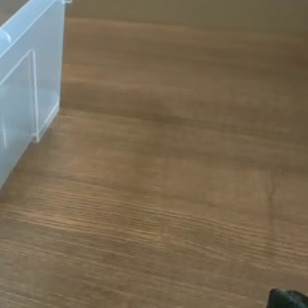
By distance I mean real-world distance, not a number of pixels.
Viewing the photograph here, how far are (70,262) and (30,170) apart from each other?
0.099 metres

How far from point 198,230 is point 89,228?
78mm

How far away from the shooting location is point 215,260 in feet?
0.982

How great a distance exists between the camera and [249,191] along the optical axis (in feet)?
1.162

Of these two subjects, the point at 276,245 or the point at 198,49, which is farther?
the point at 198,49

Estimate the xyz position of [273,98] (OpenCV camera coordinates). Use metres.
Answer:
(0.118, -0.056, 0.464)

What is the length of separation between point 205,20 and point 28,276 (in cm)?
44.2

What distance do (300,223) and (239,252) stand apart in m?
0.058

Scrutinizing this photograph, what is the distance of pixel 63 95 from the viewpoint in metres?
0.440

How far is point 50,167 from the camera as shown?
0.352 metres

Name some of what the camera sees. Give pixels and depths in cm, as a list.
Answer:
- container [13,63]: 26.2 cm

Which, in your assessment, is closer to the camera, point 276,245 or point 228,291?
point 228,291

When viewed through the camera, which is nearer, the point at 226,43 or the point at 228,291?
the point at 228,291

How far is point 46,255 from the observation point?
0.935 feet

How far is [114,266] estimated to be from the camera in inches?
11.21

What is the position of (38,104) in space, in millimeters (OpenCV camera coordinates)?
(-98, -42, 350)

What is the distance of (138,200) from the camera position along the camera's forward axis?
33.3 cm

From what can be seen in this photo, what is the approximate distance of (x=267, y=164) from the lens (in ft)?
1.255
